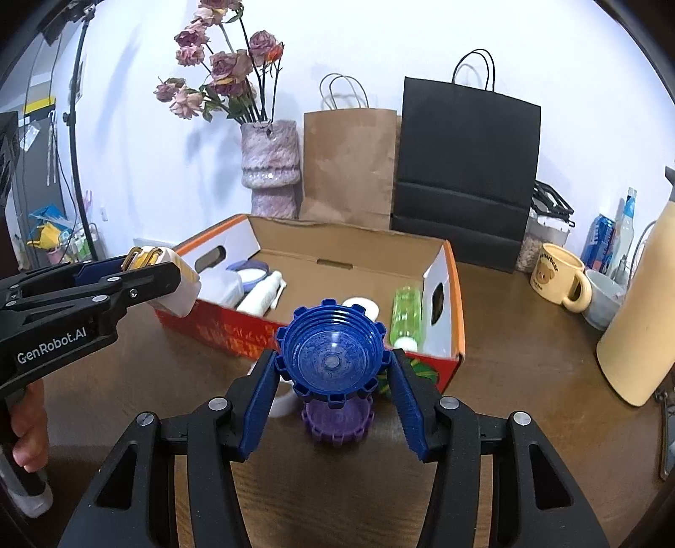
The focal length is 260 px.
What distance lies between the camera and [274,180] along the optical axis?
488mm

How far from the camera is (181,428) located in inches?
2.44

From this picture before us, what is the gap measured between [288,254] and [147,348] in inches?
10.49

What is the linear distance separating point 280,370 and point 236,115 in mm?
542

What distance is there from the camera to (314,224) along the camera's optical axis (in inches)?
15.20

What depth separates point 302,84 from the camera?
0.458 meters

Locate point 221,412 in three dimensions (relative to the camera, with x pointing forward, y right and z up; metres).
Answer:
(0.067, -0.034, -0.039)

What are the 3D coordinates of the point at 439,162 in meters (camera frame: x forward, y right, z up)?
(0.374, 0.178, 0.208)

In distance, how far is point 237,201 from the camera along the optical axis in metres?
0.678

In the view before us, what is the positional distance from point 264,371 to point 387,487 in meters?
0.133

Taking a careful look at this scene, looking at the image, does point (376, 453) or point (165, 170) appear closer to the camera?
point (376, 453)

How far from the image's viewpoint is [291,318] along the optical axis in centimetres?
29.5

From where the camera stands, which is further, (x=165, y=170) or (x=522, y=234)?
(x=165, y=170)

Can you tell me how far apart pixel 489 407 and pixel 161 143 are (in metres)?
1.071

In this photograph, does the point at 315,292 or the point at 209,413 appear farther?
the point at 315,292

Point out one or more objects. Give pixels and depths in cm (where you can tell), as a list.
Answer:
- purple ridged cup (338, 420): 17.2 cm
- mug (557, 278)
- small white bottle (262, 295): 29.0 cm
- box (447, 354): 17.1 cm
- white tape roll (283, 401): 18.3 cm
- blue ridged cup (331, 353): 12.2 cm

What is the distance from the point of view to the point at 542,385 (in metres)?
0.197

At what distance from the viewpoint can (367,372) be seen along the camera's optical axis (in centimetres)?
11.0
